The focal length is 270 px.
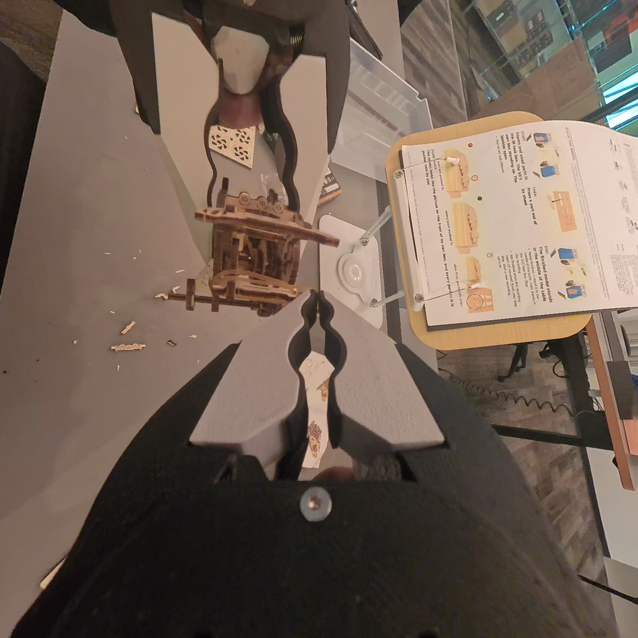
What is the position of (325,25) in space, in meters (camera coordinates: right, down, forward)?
(0.003, -0.137, 0.125)

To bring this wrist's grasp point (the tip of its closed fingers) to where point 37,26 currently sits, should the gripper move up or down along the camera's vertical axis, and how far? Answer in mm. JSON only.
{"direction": "up", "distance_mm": 957}

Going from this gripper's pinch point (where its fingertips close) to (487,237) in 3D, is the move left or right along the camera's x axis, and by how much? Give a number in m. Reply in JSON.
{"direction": "right", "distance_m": 0.242}

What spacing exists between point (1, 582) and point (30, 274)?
0.279 metres

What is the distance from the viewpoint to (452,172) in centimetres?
40.4

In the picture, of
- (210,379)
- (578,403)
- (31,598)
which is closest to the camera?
(210,379)

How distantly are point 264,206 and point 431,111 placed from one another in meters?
3.240

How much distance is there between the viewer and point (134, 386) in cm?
31.2

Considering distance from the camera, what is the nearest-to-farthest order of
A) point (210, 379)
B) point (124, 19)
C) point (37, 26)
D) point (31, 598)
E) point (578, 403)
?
1. point (210, 379)
2. point (124, 19)
3. point (31, 598)
4. point (37, 26)
5. point (578, 403)

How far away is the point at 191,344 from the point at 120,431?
4.72 inches

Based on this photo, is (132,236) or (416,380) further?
(132,236)

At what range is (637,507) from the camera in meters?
2.990

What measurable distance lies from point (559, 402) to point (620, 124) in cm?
397.1

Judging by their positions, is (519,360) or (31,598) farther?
(519,360)

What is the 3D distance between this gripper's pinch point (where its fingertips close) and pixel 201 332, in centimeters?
26.9

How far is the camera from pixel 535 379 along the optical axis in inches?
114.46

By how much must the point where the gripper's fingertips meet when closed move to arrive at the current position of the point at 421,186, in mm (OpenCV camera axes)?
(155, -186, 254)

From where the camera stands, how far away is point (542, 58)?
13.066 ft

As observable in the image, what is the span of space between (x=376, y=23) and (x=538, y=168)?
0.805 m

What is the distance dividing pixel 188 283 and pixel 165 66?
9.2 cm

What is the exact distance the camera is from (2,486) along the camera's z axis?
24.2cm

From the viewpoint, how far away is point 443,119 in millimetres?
2640

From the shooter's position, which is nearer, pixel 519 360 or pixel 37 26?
pixel 37 26

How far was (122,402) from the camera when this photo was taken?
30.3cm

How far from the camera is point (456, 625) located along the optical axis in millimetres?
37

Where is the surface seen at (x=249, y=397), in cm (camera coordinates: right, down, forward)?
(-1.9, 2.2, 7.4)

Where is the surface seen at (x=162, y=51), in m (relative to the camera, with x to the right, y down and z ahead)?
(-0.064, -0.109, 0.109)
